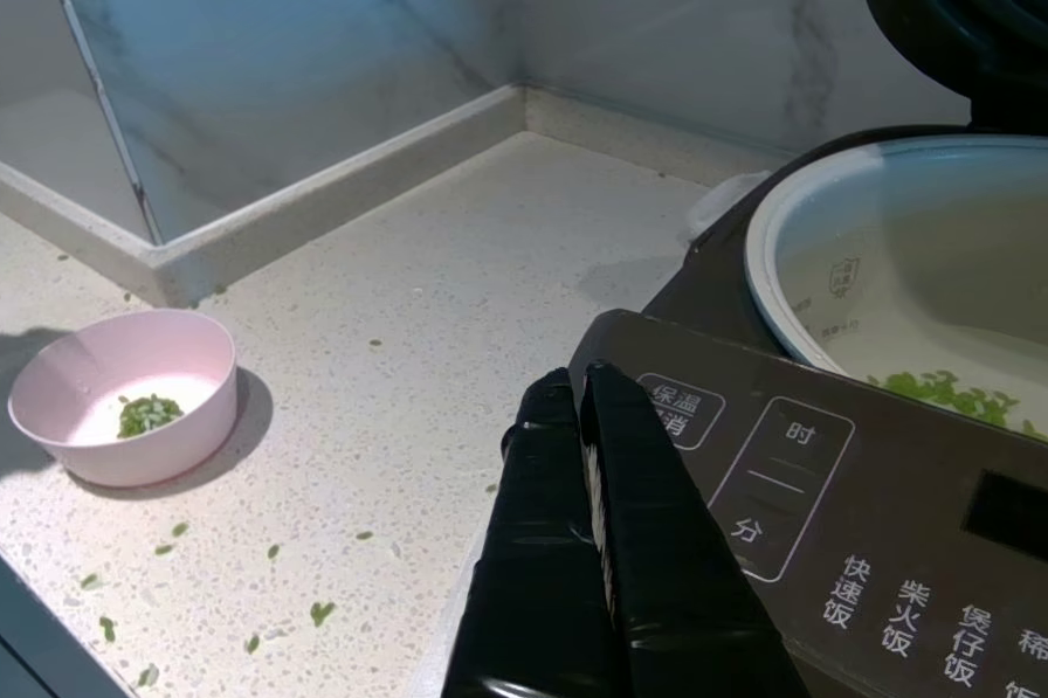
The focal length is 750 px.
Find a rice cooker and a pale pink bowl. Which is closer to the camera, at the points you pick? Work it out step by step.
Rice cooker: at (1011, 264), depth ≈ 35.4 cm
Pale pink bowl: at (158, 352), depth ≈ 46.8 cm
Compare the depths: 35.4 < 46.8
Closer: rice cooker
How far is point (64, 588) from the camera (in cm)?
37.1
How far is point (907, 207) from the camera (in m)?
0.341
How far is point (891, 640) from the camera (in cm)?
13.3
